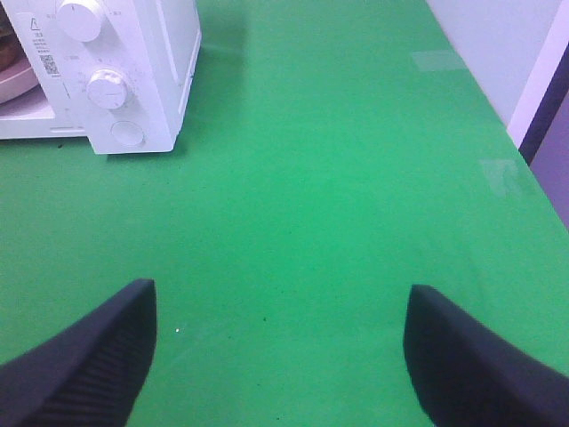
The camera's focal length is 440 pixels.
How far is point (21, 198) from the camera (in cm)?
50.4
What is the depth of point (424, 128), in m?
0.564
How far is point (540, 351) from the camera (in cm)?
36.8
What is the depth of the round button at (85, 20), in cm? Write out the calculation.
Real span ~ 3.9 cm
Endpoints: (57, 20), (103, 20)
Span in pixels = 103 - 57 = 46 px
Depth = focal length * real span / span in pixels = 440 * 3.9 / 46 = 37.3 cm
